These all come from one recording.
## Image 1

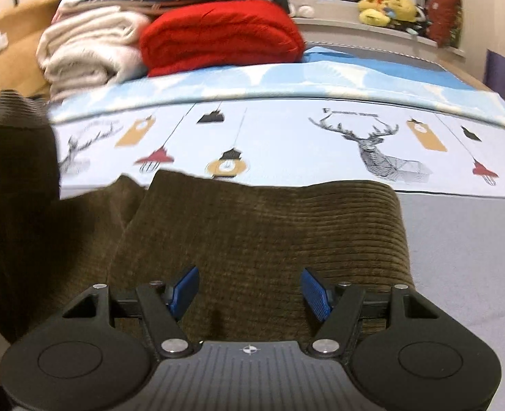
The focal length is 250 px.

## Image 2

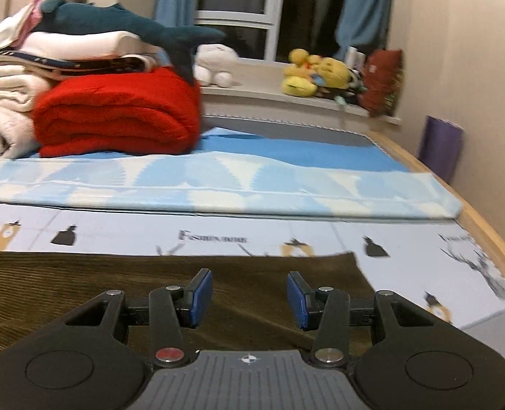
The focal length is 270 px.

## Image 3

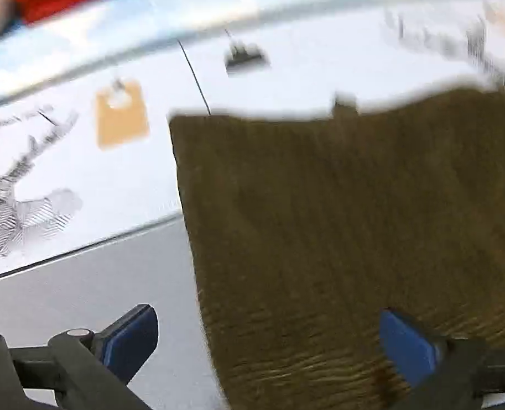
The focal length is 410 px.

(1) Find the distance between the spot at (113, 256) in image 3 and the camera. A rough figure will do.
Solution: About 32 cm
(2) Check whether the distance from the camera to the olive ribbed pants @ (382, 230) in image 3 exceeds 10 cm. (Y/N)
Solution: Y
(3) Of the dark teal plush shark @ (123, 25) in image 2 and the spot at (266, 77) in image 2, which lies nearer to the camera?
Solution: The dark teal plush shark @ (123, 25) in image 2
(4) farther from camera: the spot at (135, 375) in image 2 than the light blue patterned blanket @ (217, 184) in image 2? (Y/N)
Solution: N
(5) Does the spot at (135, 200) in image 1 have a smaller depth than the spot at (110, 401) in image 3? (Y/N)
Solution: N
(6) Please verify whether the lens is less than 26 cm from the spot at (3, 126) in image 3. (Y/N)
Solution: N
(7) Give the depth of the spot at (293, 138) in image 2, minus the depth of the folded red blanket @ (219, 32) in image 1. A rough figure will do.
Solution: 37 cm
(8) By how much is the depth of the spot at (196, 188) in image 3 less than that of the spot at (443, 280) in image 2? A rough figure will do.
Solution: 14 cm
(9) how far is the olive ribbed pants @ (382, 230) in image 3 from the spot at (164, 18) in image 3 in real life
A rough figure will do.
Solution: About 52 cm
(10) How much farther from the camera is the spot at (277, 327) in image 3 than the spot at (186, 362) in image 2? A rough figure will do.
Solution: 17 cm
